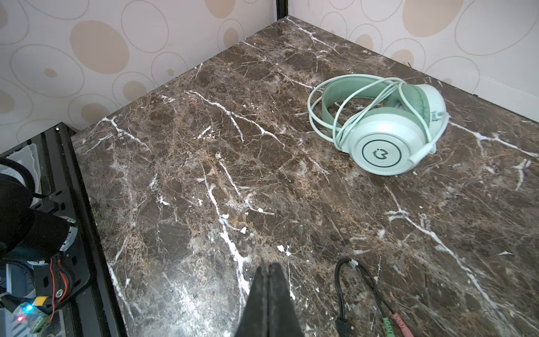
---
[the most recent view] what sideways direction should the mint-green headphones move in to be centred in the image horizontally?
left
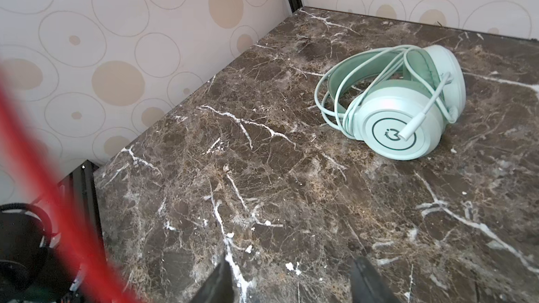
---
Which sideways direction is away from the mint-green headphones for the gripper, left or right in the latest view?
left
